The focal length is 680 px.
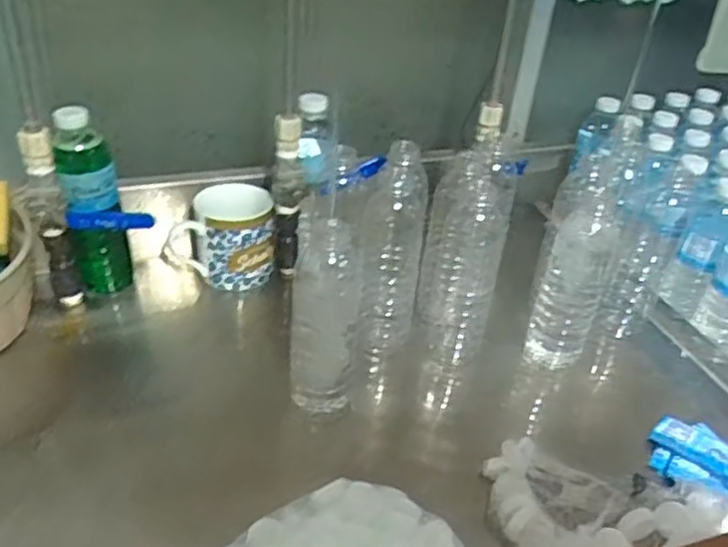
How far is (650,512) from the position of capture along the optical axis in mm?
570

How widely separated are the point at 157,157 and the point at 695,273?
0.778 meters

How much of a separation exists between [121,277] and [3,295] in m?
0.160

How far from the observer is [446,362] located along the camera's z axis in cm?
74.8

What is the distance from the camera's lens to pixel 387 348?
742 mm

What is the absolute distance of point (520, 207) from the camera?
1089 millimetres

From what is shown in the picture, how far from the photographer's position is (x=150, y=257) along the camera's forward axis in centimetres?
85.0

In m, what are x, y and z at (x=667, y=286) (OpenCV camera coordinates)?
(0.375, 0.016, 0.832)

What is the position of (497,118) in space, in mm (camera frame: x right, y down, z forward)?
(159, -185, 812)

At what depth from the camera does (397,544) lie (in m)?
0.497

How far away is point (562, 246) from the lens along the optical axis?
2.200 feet

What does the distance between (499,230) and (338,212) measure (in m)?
0.179

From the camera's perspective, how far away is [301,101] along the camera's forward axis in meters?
0.765

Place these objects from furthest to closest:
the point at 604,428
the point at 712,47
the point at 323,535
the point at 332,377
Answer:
the point at 712,47
the point at 604,428
the point at 332,377
the point at 323,535

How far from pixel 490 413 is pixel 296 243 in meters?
0.311

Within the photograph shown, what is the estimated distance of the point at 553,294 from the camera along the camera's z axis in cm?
69.4

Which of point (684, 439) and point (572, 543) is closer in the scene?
point (572, 543)

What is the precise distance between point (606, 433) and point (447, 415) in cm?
16.6

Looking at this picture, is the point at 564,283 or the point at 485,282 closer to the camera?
the point at 564,283

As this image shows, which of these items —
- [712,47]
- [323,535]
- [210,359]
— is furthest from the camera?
[712,47]

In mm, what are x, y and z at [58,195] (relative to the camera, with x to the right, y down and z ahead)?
(-307, -78, 696)

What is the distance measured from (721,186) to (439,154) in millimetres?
341
